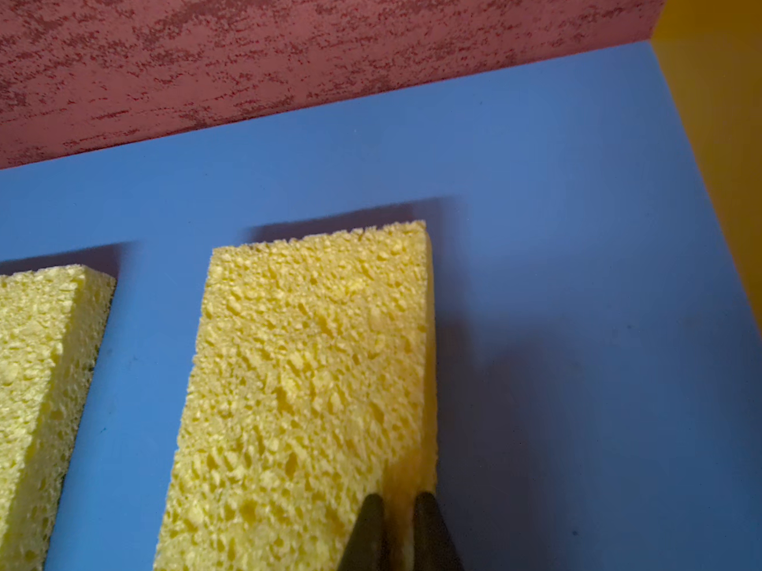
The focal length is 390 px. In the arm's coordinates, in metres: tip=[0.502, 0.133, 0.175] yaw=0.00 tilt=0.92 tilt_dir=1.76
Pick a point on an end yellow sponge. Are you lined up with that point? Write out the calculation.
End yellow sponge: pixel (307, 379)
Going straight down, the gripper lands at: (401, 513)
Gap right in the picture ≈ -0.020 m
Gap up in the picture ≈ 0.032 m
Picture right, in the arm's axes = (cos(yaw), sin(yaw)) = (cos(0.00), sin(0.00)) = (1.000, 0.000)
Picture up, in the arm's axes = (-sin(yaw), cos(yaw)) = (0.000, 1.000)
Move = gap right × picture right + gap up × picture up = -0.020 × (1.000, 0.000) + 0.032 × (0.000, 1.000) = (-0.020, 0.032) m
Goal = tip + move = (0.502, 0.133) + (-0.020, 0.032) = (0.482, 0.165) m
Length of the move = √((-0.020)² + 0.032²) = 0.038 m
Lined up (within 0.02 m)? 0.038 ≥ 0.02, so no
